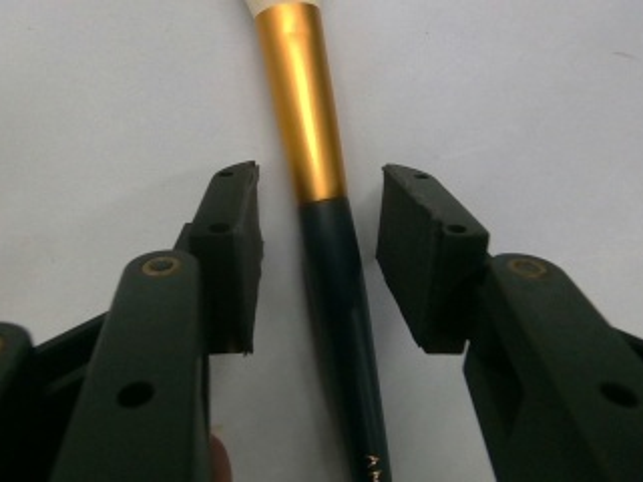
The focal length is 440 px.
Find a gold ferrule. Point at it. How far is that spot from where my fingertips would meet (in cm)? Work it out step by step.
Where the fingertips would meet: pixel (314, 222), depth ~ 10.8 cm
Gold ferrule: pixel (288, 23), depth ~ 10.0 cm
Ahead = object depth - fingertip depth = 10.0 - 10.8 = -0.8 cm
Right of the fingertips ~ -0.6 cm
Down from the fingertips ~ -4.6 cm
Distance = sqrt(ahead**2 + right**2 + down**2) = sqrt((-0.8)**2 + (-0.6)**2 + (-4.6)**2) = 4.7 cm
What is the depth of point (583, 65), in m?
0.12
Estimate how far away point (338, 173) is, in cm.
10.3
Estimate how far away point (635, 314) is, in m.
0.12
